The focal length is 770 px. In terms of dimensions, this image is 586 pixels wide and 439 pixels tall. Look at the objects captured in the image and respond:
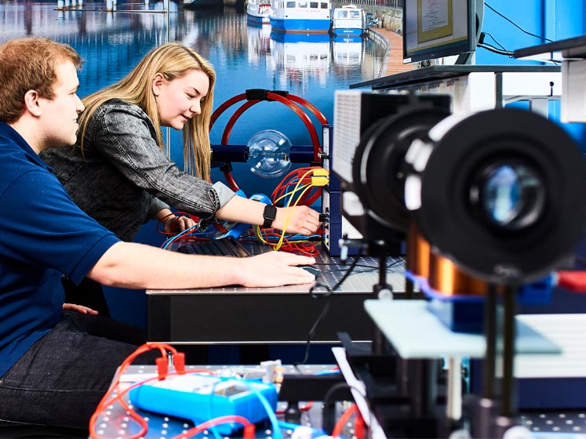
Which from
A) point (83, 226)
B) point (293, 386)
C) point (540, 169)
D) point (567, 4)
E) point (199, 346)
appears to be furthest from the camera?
point (567, 4)

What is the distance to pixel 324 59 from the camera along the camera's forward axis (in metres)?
3.19

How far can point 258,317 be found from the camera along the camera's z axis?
1.69 metres

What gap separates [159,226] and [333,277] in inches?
56.4

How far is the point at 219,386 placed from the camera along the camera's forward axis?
1038 mm

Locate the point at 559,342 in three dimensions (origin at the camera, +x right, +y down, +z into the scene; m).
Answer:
(0.33, 0.15, 0.97)

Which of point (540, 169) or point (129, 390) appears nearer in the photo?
point (540, 169)

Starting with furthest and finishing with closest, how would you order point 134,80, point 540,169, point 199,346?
point 134,80, point 199,346, point 540,169

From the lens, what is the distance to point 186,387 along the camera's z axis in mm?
1055

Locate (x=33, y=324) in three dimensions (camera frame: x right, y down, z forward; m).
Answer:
(-0.55, 0.22, 1.61)

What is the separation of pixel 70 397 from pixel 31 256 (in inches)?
11.5

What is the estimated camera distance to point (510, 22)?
10.0ft

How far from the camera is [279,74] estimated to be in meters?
3.17

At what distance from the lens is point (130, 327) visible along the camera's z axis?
2.23 m

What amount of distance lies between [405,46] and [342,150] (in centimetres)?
178

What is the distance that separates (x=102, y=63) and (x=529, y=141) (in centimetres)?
275

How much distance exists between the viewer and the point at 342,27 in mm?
3199

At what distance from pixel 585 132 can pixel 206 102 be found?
4.59 ft

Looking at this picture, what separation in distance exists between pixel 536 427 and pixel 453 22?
4.43 ft

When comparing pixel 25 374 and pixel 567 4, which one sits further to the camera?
pixel 567 4

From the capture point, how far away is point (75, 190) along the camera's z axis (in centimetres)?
232

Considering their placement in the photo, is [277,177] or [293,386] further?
[277,177]

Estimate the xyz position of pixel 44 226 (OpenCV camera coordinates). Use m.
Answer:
(-0.49, 0.01, 1.51)
